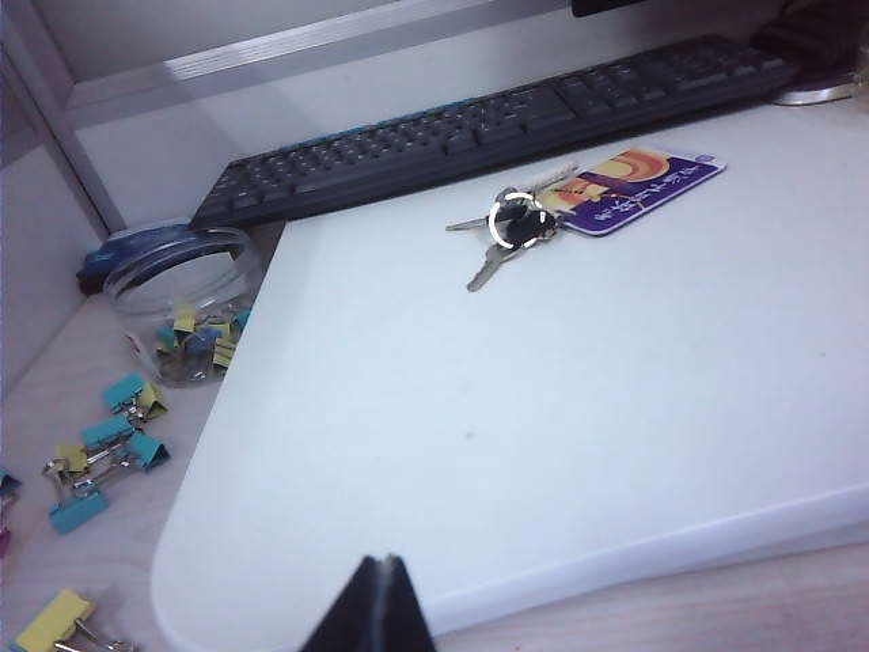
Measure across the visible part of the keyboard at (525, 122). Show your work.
Real span ≈ 42.4 cm
Opposite edges: (200, 205), (776, 59)
Span in the image = √((776 − 200)² + (205 − 59)²) = 594 px
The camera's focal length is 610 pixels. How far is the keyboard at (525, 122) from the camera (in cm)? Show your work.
Depth = focal length × real span ÷ span in the image = 610 × 42.4 ÷ 594 = 43.5 cm
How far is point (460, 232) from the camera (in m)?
0.383
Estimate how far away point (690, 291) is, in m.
0.282
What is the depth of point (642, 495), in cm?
19.9
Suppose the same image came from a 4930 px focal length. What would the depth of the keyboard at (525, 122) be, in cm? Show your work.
Depth = focal length × real span ÷ span in the image = 4930 × 42.4 ÷ 594 = 351.9 cm
